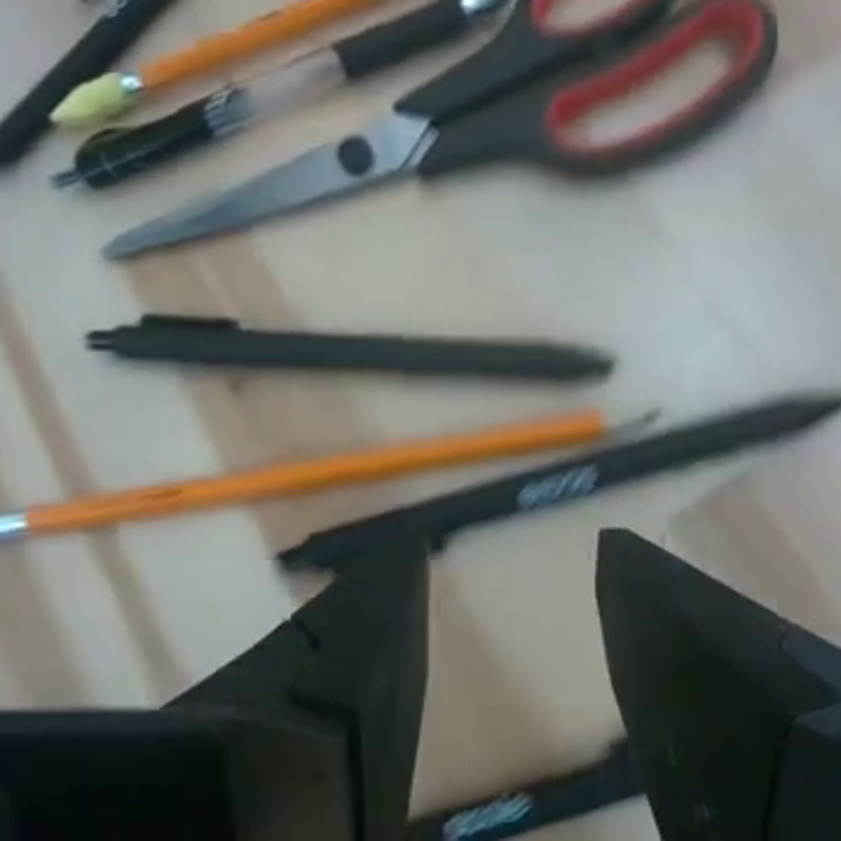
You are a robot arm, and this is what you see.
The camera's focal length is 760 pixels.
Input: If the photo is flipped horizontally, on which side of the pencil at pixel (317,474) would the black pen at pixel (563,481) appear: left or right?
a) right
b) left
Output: b
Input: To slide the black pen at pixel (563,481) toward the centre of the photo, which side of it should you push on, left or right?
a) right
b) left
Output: a
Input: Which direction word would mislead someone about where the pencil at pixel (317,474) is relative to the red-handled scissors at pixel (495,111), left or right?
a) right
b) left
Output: a
